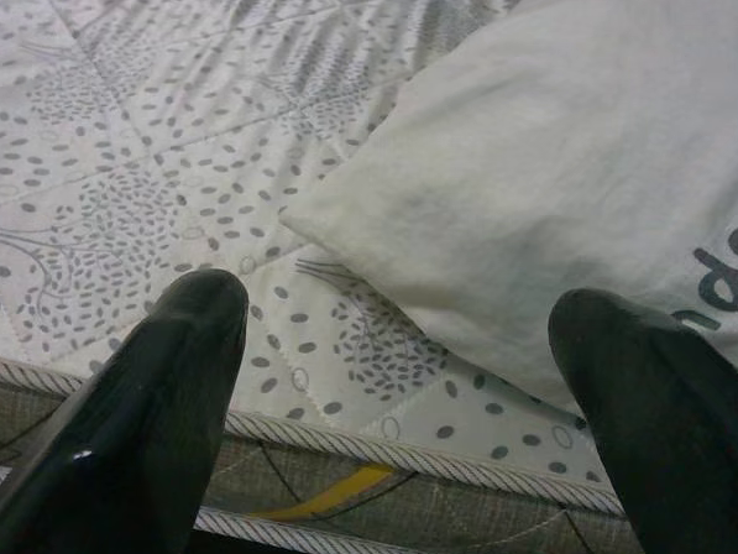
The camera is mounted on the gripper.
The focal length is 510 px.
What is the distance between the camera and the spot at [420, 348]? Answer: 0.267 m, roughly.
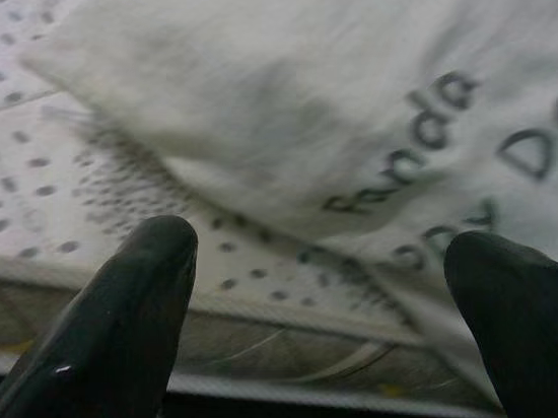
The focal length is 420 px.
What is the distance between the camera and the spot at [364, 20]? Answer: 0.164 m, roughly.
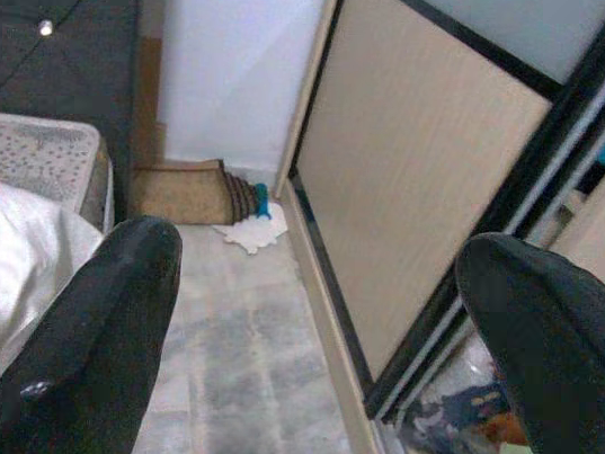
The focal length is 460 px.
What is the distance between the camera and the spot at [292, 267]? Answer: 1.287 m, roughly.
